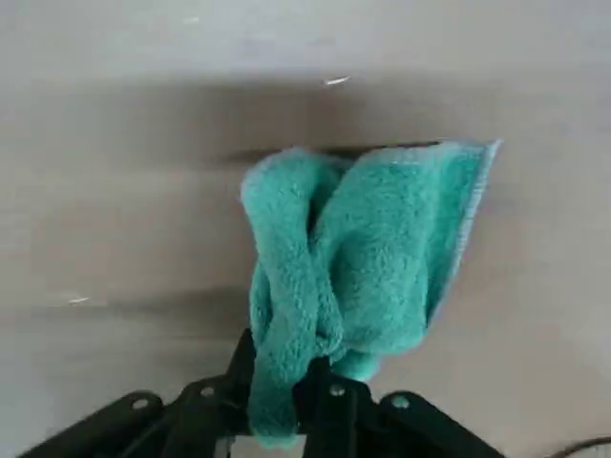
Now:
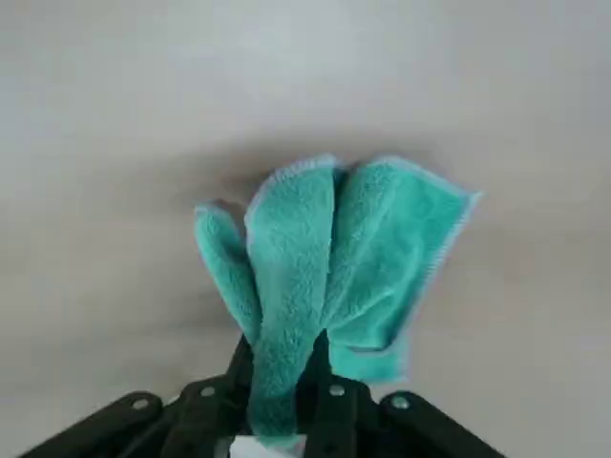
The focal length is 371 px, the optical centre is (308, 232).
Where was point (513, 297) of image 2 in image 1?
[92, 315]
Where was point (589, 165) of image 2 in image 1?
[148, 153]
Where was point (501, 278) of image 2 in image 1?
[65, 290]
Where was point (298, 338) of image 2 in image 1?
moved
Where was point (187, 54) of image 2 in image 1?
out of view
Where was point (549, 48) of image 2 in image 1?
out of view
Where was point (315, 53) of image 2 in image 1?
out of view
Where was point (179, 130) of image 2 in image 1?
out of view
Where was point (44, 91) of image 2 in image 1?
out of view
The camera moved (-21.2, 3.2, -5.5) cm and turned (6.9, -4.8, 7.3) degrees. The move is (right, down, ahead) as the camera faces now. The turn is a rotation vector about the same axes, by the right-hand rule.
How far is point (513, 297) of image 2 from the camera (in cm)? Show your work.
Match in image 1: (92, 315)
Lens distortion: small
With the camera's turn undone = (92, 315) rotated by (-6.9, 4.8, -7.3) degrees = (139, 384)
Disparity in x = 139 − 513 = -374 px
Pixels from centre = 139 − 308 = -169 px
Depth = (focal length × move right − pixels from centre × move ahead) / disparity = (371 × (-21.2) − (-169) × (-5.5)) / (-374) = (-7865.2 − 929.5) / (-374) = -8794.7 / (-374) = 23.5 cm
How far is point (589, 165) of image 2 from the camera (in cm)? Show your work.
Match in image 1: (148, 153)
Lens distortion: small
With the camera's turn undone = (148, 153) rotated by (-6.9, 4.8, -7.3) degrees = (180, 218)
Disparity in x = 180 − 589 = -409 px
Pixels from centre = 180 − 308 = -128 px
Depth = (focal length × move right − pixels from centre × move ahead) / disparity = (371 × (-21.2) − (-128) × (-5.5)) / (-409) = (-7865.2 − 704) / (-409) = -8569.2 / (-409) = 21.0 cm
